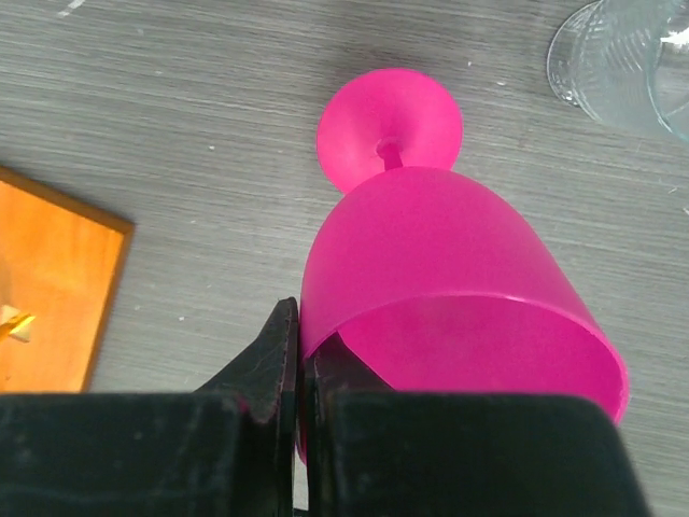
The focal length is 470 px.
how far away is the point at column 380, row 264 from the camera in this shot
Roughly is fine.
10 cm.
Which has the lower depth value, the point at column 248, row 176 or the point at column 675, row 382?
The point at column 248, row 176.
Find the real distance, not the image one, between the point at column 369, row 279 and the point at column 177, row 336. Roughly is fine.
29 cm.
the depth at the point at column 522, row 177? Roughly is fine.
30 cm.
